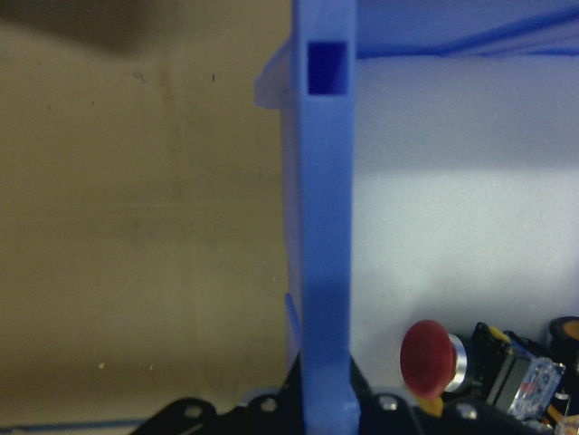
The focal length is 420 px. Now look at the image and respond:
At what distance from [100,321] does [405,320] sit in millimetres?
319

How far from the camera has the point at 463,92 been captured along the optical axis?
0.199 meters

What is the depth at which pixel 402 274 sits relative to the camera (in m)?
0.215

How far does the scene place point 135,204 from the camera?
0.385 m

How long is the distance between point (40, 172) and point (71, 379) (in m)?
0.213

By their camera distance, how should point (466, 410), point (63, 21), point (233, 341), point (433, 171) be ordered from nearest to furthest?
point (466, 410)
point (433, 171)
point (63, 21)
point (233, 341)

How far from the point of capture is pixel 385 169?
0.665 ft

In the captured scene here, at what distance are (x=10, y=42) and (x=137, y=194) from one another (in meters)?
0.157

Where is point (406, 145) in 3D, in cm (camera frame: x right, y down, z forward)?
(5.5, -3.4, 20.1)

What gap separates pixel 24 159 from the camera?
366 mm

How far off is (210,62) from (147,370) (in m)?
0.309

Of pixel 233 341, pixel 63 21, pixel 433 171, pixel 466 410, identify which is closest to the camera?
pixel 466 410

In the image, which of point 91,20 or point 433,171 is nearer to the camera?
point 433,171

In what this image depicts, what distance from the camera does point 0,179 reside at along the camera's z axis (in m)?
0.369

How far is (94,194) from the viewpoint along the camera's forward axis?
14.94 inches

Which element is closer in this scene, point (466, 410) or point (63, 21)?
point (466, 410)

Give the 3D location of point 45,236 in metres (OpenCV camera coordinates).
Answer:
(-0.229, 0.018, 0.386)

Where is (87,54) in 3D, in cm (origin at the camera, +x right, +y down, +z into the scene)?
(-17.2, -13.5, 34.9)

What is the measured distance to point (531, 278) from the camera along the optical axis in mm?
224

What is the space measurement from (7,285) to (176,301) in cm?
15.8

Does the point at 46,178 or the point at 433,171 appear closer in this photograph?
the point at 433,171

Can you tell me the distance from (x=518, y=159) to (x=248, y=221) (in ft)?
0.811

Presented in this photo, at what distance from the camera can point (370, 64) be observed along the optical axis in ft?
0.624
